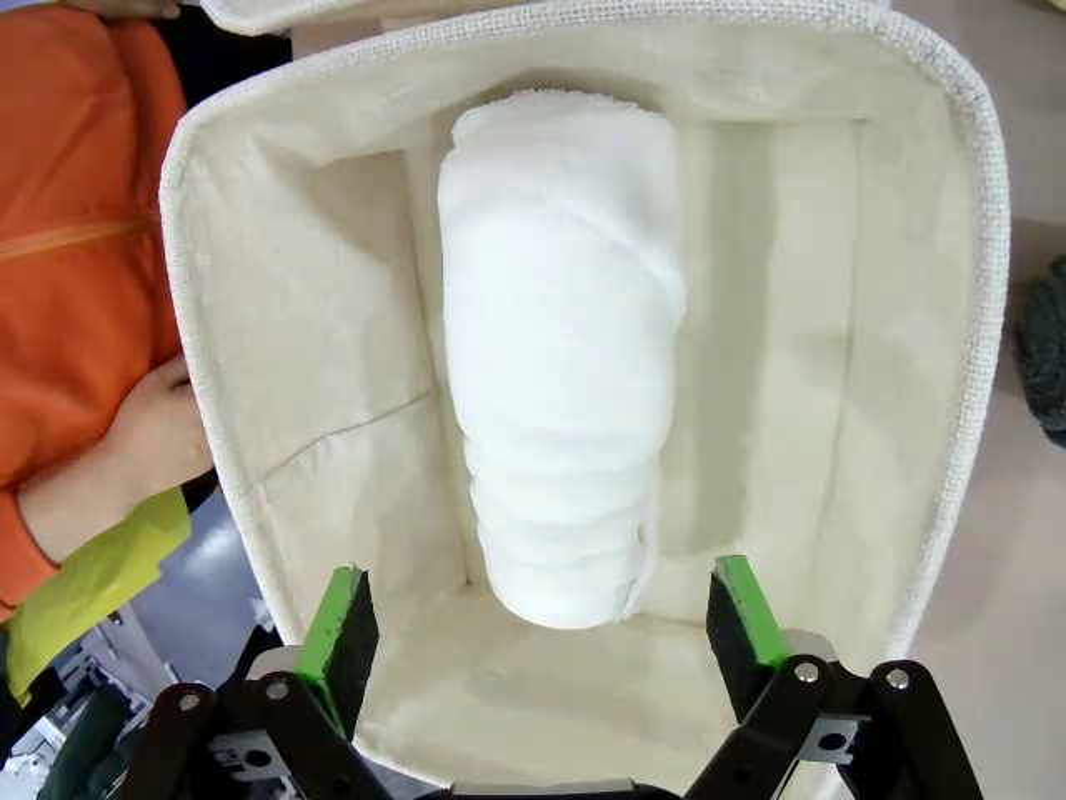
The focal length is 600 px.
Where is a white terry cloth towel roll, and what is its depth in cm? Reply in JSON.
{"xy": [557, 195], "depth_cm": 16.8}
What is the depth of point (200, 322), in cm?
17.6
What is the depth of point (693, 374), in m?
0.257
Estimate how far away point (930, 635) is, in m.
0.270
